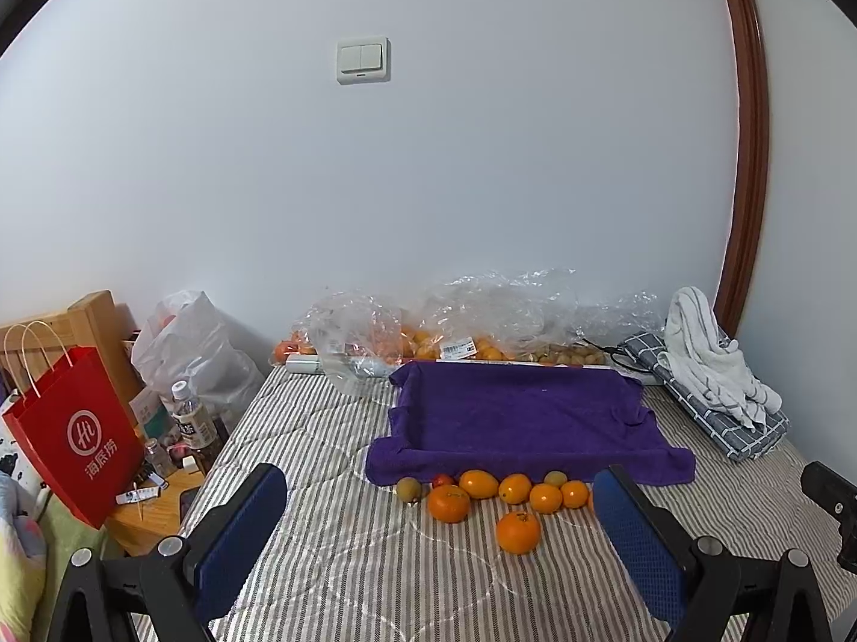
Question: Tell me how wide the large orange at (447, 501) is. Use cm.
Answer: approximately 4.2cm

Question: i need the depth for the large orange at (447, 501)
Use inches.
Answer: approximately 13.4in

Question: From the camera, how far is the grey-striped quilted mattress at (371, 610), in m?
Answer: approximately 0.254m

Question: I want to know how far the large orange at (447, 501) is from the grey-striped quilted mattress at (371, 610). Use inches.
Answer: approximately 5.1in

